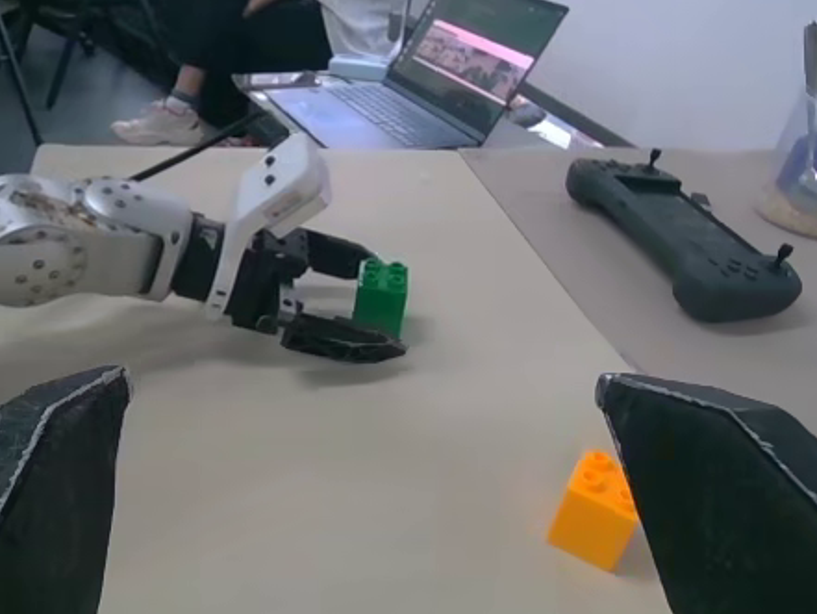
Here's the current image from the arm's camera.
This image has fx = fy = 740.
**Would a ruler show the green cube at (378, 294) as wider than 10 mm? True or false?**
true

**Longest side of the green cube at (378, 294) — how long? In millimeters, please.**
43 mm

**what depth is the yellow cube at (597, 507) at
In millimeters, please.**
320 mm

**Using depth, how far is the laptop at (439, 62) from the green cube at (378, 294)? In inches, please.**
35.4 in

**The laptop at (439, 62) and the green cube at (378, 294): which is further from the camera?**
the laptop

